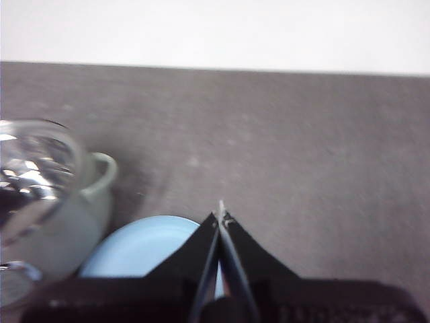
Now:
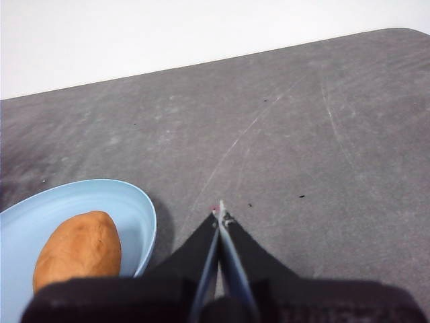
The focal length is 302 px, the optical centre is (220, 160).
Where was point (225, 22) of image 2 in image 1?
[312, 38]
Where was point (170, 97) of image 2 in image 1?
[245, 117]
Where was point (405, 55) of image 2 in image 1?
out of view
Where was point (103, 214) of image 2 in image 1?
hidden
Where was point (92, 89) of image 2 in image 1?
[173, 78]
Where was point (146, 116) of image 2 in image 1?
[222, 137]
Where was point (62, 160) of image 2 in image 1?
[152, 171]
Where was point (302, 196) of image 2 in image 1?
hidden
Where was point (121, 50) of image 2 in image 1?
[206, 44]
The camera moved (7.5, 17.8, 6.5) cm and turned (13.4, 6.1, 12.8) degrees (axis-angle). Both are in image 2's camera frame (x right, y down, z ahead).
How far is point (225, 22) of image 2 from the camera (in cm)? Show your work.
In image 1: (312, 38)
Lens distortion: small
With the camera's turn undone = (312, 38) rotated by (-13.4, -6.1, -12.8) degrees = (254, 103)
Disparity in y = 103 - 22 = 81 px
Pixels from centre = 103 - 160 = -57 px
Depth = (focal length × move down - pixels from centre × move ahead) / disparity = (302 × 17.8 - (-57) × 6.5) / 81 = (5375.6 - (-370.5)) / 81 = 5746.1 / 81 = 70.9 cm
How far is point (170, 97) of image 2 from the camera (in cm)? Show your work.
In image 1: (245, 117)
Lens distortion: small
With the camera's turn undone = (245, 117) rotated by (-13.4, -6.1, -12.8) degrees = (211, 187)
Disparity in y = 187 - 97 = 90 px
Pixels from centre = 187 - 160 = 27 px
Depth = (focal length × move down - pixels from centre × move ahead) / disparity = (302 × 17.8 - 27 × 6.5) / 90 = (5375.6 - 175.5) / 90 = 5200.1 / 90 = 57.8 cm
